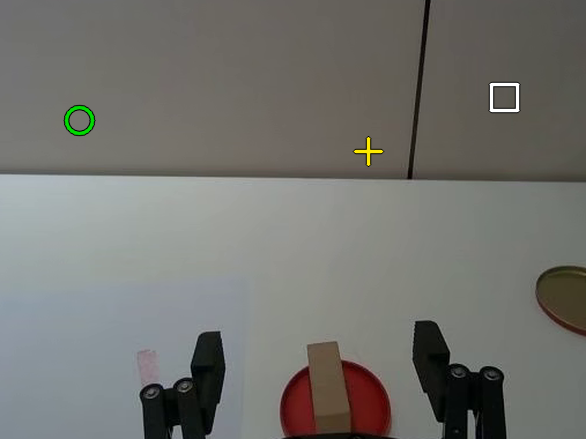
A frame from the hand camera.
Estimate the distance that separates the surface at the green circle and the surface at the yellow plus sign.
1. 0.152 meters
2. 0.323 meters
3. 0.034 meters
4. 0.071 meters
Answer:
2
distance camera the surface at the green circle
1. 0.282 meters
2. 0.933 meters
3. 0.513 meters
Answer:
3
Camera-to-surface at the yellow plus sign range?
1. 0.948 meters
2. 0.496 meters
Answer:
2
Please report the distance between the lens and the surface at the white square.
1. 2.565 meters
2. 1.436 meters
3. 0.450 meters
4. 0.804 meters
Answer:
3
